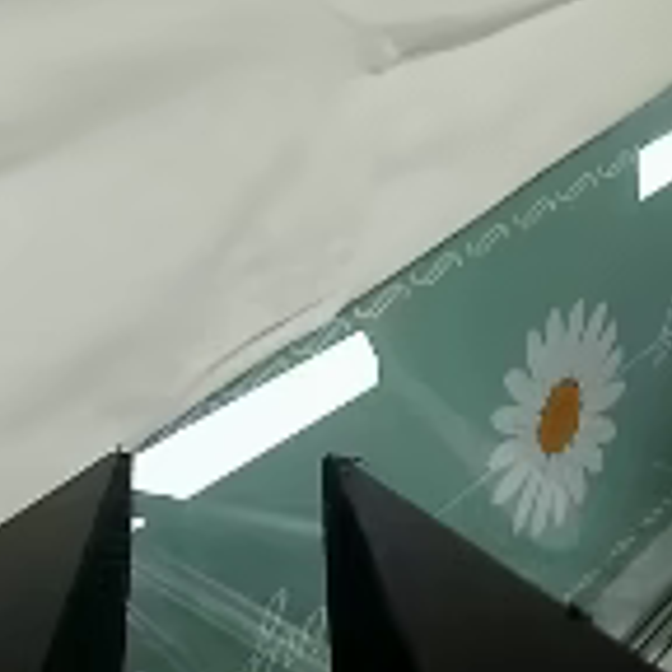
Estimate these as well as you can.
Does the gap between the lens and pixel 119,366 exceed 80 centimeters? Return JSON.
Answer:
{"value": false}
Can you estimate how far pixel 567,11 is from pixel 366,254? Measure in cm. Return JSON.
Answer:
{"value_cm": 15.7}
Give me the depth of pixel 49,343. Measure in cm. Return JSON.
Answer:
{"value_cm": 33.1}
